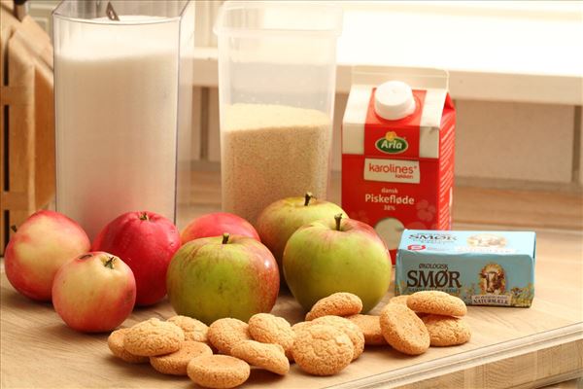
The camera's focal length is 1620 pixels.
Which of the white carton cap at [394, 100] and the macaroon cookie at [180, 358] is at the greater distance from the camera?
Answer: The white carton cap is deeper.
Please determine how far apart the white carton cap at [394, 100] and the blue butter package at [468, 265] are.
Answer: Somewhere around 16 cm.
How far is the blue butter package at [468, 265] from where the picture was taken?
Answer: Depth: 120 cm.
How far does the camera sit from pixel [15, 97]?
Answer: Its depth is about 134 cm.
